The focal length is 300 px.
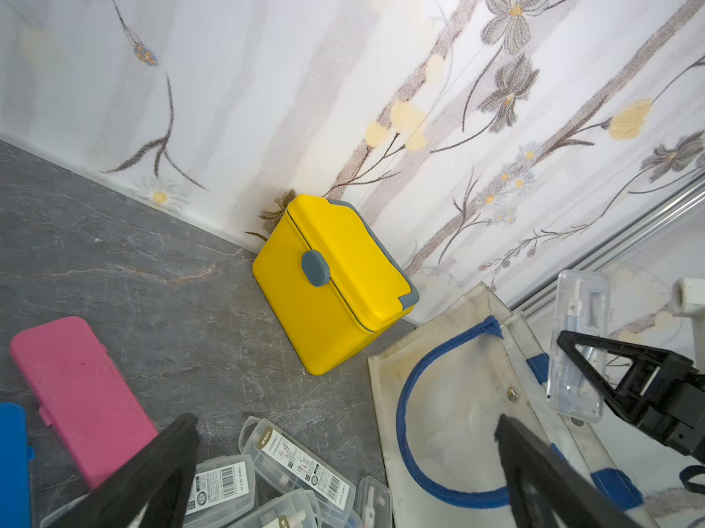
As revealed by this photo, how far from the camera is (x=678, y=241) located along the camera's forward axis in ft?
2.12

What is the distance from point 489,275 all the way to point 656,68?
440 millimetres

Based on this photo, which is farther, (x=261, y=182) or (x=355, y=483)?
(x=261, y=182)

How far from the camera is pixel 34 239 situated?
0.972 ft

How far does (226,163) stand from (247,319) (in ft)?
0.73

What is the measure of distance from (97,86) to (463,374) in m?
0.56

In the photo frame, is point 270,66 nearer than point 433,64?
Yes

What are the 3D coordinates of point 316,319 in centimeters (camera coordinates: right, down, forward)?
(-4.8, 7.0, 39.6)

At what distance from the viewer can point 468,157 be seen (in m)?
0.53

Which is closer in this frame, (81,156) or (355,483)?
(355,483)

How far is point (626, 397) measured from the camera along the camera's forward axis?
0.26 m

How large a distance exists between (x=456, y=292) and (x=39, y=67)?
0.81 metres

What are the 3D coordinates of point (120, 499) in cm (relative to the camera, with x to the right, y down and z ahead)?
(-5.3, 5.0, 6.6)

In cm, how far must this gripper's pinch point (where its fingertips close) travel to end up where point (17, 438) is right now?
26.2

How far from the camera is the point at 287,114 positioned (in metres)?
0.42

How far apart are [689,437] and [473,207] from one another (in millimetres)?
439

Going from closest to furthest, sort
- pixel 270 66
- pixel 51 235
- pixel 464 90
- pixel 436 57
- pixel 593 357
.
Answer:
pixel 593 357 < pixel 51 235 < pixel 270 66 < pixel 436 57 < pixel 464 90

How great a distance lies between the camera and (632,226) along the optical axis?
697 mm

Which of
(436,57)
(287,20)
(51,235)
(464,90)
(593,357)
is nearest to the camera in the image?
(593,357)

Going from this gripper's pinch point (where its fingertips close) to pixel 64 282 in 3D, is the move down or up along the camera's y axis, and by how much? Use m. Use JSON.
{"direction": "up", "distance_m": 0.032}

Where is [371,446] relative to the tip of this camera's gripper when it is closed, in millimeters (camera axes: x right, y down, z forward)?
(28, 189, 320)

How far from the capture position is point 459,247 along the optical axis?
662 mm

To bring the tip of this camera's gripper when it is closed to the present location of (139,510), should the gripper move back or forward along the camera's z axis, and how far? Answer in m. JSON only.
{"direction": "back", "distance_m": 0.023}

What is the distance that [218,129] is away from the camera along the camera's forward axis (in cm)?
41.5

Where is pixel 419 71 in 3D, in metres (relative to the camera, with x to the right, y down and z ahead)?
(0.096, -0.260, 0.424)

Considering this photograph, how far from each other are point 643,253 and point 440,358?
2.074 feet

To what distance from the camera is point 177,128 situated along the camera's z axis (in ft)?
1.32
